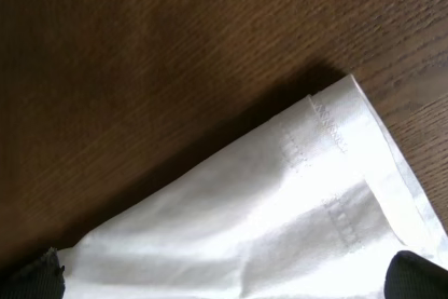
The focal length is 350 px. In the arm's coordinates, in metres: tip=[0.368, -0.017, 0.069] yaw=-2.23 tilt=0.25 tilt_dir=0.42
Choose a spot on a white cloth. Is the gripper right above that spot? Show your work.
White cloth: pixel (252, 252)
Where the gripper would land: (256, 175)
Offset right in the picture ≈ -0.001 m
Offset up in the picture ≈ -0.043 m
Picture right, in the arm's axes = (cos(yaw), sin(yaw)) = (cos(-2.23), sin(-2.23)) = (-0.612, -0.790)
Picture up, in the arm's axes = (-sin(yaw), cos(yaw)) = (0.790, -0.612)
Move = offset right × picture right + offset up × picture up = -0.001 × (-0.612, -0.790) + (-0.043) × (0.790, -0.612) = (-0.033, 0.027) m
Goal = tip + move = (0.368, -0.017) + (-0.033, 0.027) = (0.335, 0.010) m
Length of the move = √((-0.033)² + 0.027²) = 0.043 m
Lined up (within 0.02 m)? 0.043 ≥ 0.02, so no
